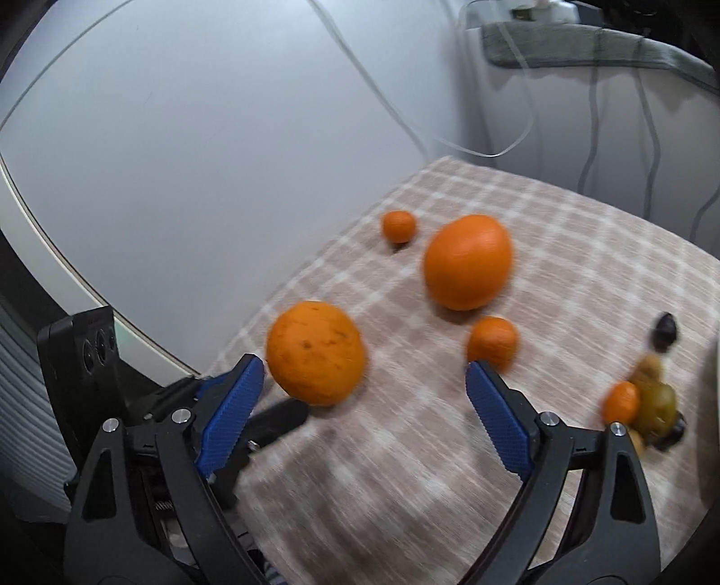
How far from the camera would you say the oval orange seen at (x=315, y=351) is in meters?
0.159
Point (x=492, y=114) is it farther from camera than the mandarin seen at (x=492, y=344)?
yep
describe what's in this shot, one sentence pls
A gripper with blue pads is open over a table with a checked cloth, with several orange fruits and a small cluster of olive-like items on it.
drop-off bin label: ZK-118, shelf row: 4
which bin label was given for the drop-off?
The drop-off bin label is ZK-118.
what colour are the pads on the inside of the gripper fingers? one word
Blue
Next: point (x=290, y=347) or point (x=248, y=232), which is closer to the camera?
point (x=290, y=347)
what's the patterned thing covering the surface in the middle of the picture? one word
Tablecloth
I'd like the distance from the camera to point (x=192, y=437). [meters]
0.062
